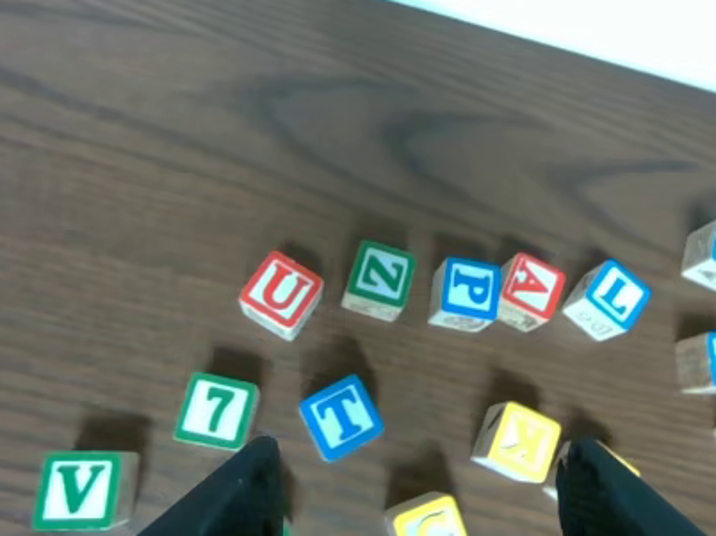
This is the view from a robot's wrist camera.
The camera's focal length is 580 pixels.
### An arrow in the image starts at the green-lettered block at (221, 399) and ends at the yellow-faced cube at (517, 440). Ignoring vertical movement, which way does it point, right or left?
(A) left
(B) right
(B) right

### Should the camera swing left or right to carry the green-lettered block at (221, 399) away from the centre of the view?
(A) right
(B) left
(A) right

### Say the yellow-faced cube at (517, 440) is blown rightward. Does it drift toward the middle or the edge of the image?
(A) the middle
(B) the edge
(B) the edge

